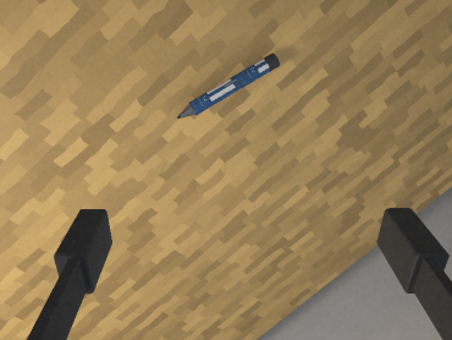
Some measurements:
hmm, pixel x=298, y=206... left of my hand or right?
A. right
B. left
A

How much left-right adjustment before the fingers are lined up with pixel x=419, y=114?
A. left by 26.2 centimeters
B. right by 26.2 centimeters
B

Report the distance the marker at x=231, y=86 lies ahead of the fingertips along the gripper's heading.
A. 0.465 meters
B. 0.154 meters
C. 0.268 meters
C

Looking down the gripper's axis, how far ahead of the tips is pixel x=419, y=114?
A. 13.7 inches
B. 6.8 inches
A

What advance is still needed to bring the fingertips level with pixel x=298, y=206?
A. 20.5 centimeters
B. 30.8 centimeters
B

